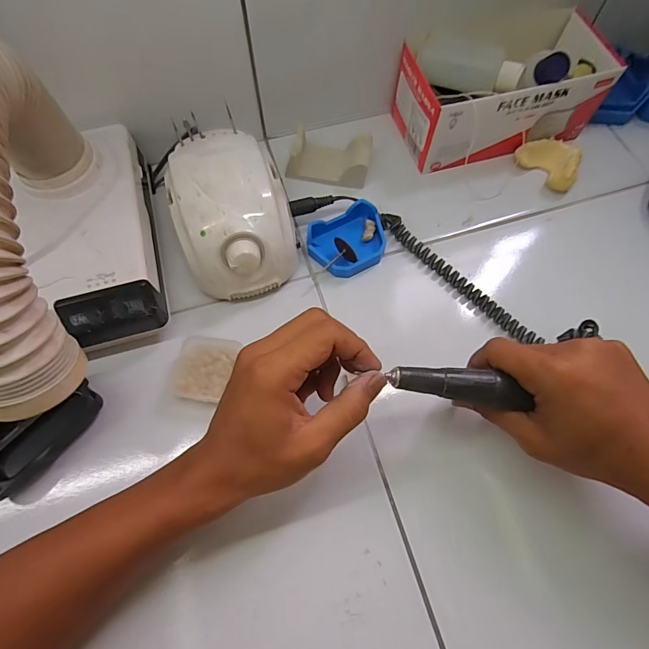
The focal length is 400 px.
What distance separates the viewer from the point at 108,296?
0.325 meters

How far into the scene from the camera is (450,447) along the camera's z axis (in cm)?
34.2

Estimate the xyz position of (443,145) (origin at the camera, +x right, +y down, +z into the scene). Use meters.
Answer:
(0.124, -0.187, 0.420)

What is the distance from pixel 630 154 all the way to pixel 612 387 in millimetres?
379

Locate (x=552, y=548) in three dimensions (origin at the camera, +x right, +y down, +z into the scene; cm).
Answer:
(17.9, 17.5, 31.5)

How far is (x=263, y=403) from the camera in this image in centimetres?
24.4

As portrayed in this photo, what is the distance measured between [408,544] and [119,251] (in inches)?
13.08

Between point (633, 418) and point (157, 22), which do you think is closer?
point (633, 418)

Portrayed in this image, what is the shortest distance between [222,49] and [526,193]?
0.363m

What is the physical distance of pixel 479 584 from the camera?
0.308m

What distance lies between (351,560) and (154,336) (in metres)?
0.249

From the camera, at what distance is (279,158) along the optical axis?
467 mm

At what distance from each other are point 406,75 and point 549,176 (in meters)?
0.193

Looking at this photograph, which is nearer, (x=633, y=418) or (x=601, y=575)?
(x=633, y=418)

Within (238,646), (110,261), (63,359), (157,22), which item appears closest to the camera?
(63,359)

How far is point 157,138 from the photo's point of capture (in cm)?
44.2

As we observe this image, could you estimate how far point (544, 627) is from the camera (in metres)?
0.296

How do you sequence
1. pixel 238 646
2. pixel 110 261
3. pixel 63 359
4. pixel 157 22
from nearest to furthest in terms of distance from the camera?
pixel 63 359 < pixel 238 646 < pixel 110 261 < pixel 157 22

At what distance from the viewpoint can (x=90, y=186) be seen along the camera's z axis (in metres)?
0.358

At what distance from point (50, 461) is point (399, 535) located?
0.290 m

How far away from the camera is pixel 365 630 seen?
0.291 m

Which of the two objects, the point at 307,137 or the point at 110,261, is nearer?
the point at 110,261

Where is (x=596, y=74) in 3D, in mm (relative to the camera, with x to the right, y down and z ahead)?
(275, -252, 405)
